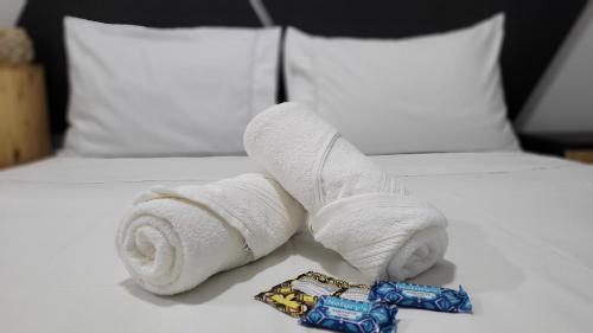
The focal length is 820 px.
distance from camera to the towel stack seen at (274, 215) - 34.8 inches.
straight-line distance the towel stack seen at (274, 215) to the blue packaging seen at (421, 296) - 7.9 inches.
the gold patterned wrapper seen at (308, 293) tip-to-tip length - 4.2 inches.
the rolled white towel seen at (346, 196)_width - 3.8 inches.
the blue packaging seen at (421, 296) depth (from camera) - 29.8 inches.
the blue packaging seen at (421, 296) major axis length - 3.7 inches.
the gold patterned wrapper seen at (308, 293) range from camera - 30.7 inches.
